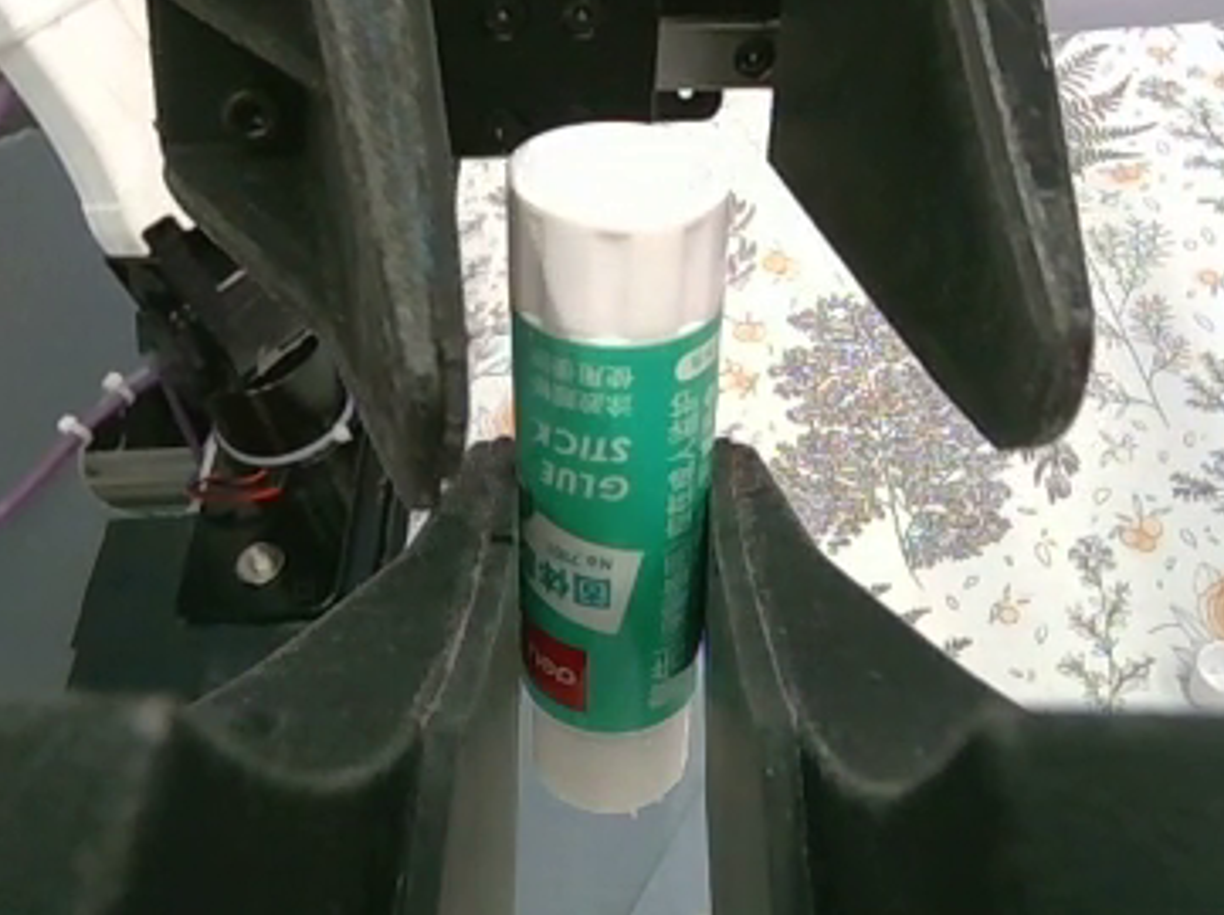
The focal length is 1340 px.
<question>What would you say the width of the glue stick is?</question>
<answer>2 cm</answer>
<question>depth from camera for the small white cap seen at (595, 774)
A: 5 cm B: 8 cm C: 14 cm D: 24 cm</question>
<answer>C: 14 cm</answer>
<question>Say how far the glue stick seen at (618, 208) is from the small white cap seen at (595, 774).
A: 3 cm B: 7 cm C: 14 cm</question>
<answer>B: 7 cm</answer>
